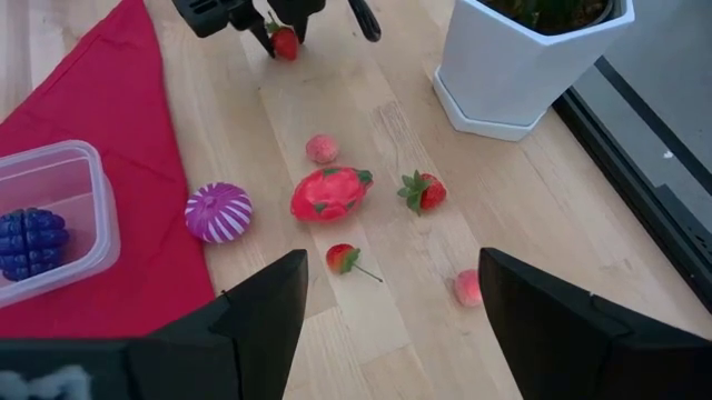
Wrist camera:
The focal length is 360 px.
1. If a plate must go to the left of both the purple-white striped ball at x=218, y=210 and the red fruit at x=424, y=192 in the image, which one must it go beside, the purple-white striped ball at x=218, y=210 or the red fruit at x=424, y=192?
The purple-white striped ball
2. Suppose the picture is mirrored left-to-right. Is the red fruit at x=424, y=192 then to the left or right of the purple-white striped ball at x=218, y=210?
Left
